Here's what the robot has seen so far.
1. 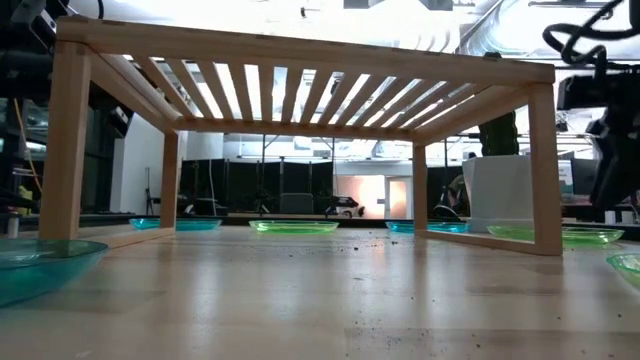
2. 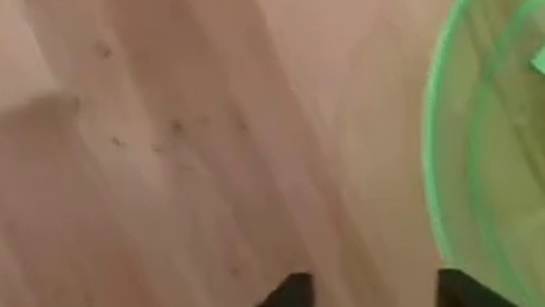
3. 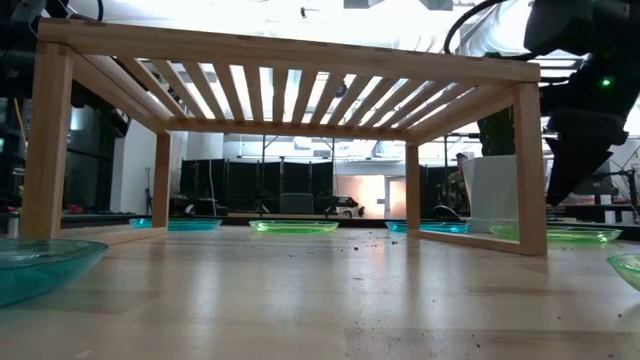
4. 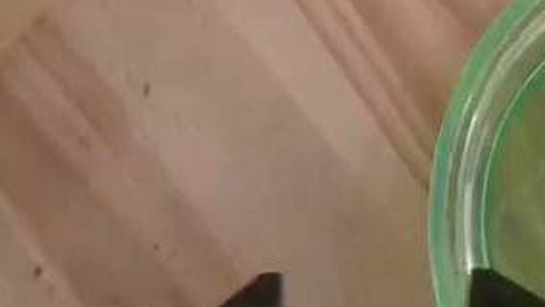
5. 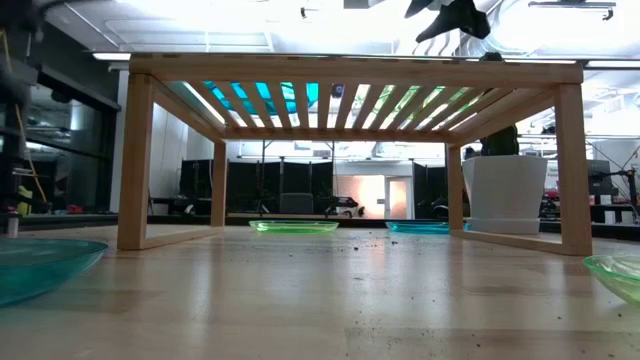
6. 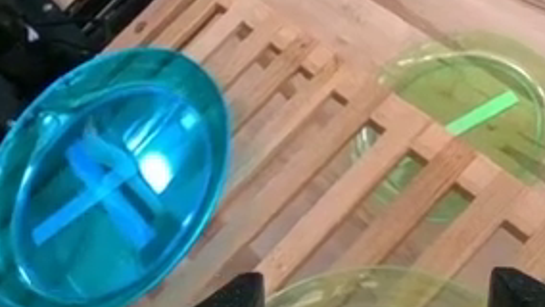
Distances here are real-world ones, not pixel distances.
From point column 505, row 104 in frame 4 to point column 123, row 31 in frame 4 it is 10cm.
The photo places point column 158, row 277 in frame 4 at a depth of 16cm.
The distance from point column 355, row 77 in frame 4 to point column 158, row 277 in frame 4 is 7cm.
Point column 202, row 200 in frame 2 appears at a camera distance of 15cm.
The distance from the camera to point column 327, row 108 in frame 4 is 16cm.
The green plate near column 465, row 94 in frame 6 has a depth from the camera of 47cm.
